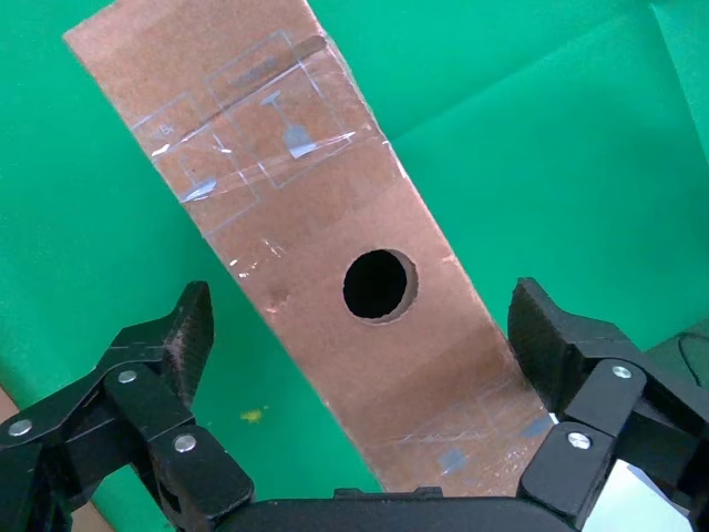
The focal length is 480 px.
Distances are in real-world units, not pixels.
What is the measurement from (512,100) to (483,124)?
0.026 m

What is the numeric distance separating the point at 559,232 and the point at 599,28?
0.473 ft

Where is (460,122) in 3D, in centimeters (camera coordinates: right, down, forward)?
(7.3, -9.9, 33.9)

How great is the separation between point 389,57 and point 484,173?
104 millimetres

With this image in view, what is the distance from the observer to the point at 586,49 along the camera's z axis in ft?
1.138

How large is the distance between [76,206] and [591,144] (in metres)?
0.364

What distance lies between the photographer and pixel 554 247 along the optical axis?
375 millimetres

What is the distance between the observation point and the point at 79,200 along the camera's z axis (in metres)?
0.307

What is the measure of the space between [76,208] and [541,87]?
0.328 meters

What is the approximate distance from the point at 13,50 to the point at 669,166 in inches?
18.18

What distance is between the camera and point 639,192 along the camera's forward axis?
37.9 cm

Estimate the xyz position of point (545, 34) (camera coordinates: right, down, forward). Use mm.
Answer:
(131, -159, 339)

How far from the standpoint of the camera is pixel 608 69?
353 millimetres

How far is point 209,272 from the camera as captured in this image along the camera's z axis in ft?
1.076

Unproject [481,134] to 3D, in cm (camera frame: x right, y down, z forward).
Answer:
(8.8, -9.2, 34.4)

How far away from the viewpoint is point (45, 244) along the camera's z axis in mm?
309

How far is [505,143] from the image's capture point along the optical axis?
1.144ft

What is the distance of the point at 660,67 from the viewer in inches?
14.20
